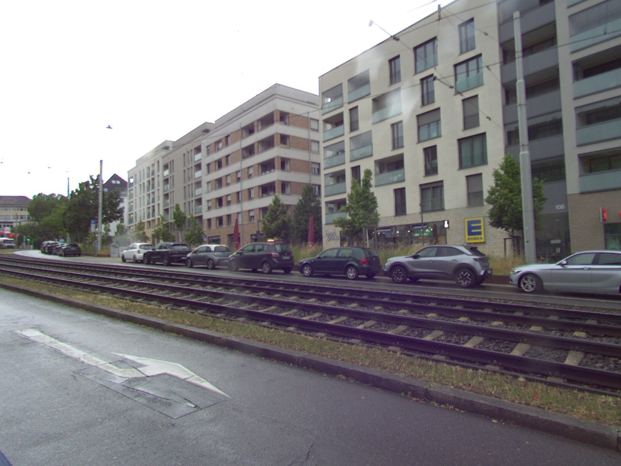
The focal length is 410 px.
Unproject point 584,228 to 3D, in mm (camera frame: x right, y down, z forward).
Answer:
(16460, -279, 25234)

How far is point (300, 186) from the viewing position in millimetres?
52381

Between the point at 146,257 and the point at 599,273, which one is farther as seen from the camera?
the point at 146,257

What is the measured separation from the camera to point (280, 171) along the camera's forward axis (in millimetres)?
50554

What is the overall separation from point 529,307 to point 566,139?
844 inches

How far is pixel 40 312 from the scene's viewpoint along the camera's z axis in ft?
27.5

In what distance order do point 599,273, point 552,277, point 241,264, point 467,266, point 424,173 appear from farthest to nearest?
point 424,173
point 241,264
point 467,266
point 552,277
point 599,273

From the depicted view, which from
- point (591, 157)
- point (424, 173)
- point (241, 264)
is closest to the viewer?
point (241, 264)

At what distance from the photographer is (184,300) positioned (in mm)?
10934

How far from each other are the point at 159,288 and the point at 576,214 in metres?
24.7

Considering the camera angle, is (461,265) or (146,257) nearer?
(461,265)

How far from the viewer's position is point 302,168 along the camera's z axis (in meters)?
52.9

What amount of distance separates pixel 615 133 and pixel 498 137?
6.74 m

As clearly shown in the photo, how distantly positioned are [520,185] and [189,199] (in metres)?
58.5

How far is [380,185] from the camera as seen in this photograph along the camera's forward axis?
37.5 meters

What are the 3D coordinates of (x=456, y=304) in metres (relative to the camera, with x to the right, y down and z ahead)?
(3.56, 1.71, 10.16)

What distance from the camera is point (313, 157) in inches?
2130

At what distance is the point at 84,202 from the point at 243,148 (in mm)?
21055

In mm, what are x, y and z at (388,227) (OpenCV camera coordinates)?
(6885, -499, 36830)

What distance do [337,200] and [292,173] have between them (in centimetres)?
1172

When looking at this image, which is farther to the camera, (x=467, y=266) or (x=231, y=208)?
(x=231, y=208)

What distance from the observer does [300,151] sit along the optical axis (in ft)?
173

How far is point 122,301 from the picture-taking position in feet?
30.4
